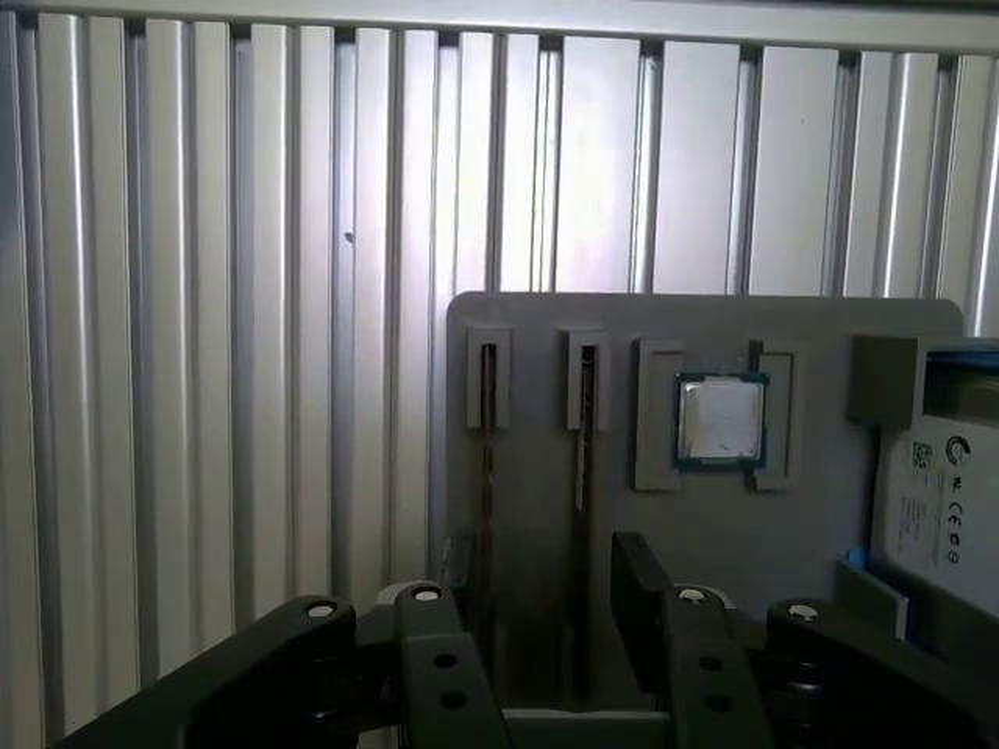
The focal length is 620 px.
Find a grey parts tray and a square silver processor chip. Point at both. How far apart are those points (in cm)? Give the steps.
Grey parts tray: pixel (542, 365), depth ≈ 24.0 cm
Square silver processor chip: pixel (720, 425), depth ≈ 23.3 cm
Difference across the image ≈ 7.1 cm
Depth difference = 24.0 - 23.3 = 0.7 cm
Distance = sqrt(difference across the image^2 + depth difference^2) = sqrt(7.1^2 + 0.7^2) = 7.1 cm
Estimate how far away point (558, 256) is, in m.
0.244
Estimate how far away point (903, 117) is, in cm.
24.3
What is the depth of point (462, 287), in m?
0.244
